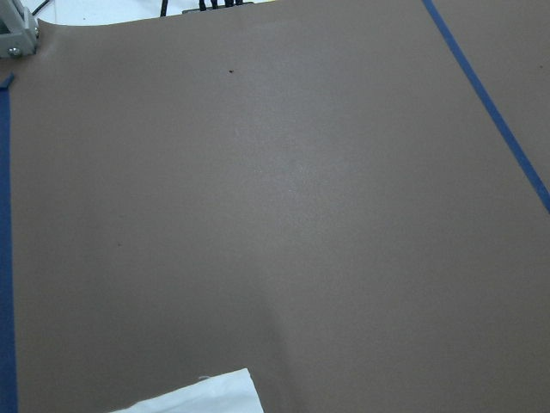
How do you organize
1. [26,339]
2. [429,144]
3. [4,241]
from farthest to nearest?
[429,144] → [4,241] → [26,339]

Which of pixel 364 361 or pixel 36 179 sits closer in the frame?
pixel 364 361

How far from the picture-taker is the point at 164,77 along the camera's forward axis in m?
0.341

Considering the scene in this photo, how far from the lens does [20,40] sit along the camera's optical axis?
32.1 cm

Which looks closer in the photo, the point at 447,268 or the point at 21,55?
the point at 447,268

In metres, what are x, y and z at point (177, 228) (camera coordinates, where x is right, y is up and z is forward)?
(-0.070, -0.017, 0.284)

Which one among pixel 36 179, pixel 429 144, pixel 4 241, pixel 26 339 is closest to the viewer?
pixel 26 339

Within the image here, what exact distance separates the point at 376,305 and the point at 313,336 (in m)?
0.049

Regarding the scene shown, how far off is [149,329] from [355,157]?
198 millimetres

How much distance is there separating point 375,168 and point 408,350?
0.137 m

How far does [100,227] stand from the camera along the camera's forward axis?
0.919ft

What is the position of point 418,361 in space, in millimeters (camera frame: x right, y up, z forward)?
(92, -101, 256)

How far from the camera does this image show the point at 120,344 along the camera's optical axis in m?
0.248

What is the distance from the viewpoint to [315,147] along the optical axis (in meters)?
0.322

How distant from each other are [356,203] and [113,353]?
19.5 centimetres

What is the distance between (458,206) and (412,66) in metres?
0.143

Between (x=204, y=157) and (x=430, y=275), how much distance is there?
0.189 m

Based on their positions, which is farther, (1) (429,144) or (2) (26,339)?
(1) (429,144)

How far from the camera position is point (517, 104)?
0.357 meters

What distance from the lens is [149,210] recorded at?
0.945 feet

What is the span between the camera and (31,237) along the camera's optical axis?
273 millimetres

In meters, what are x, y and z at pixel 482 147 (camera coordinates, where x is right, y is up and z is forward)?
(0.173, 0.048, 0.333)

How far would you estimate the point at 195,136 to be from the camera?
318mm
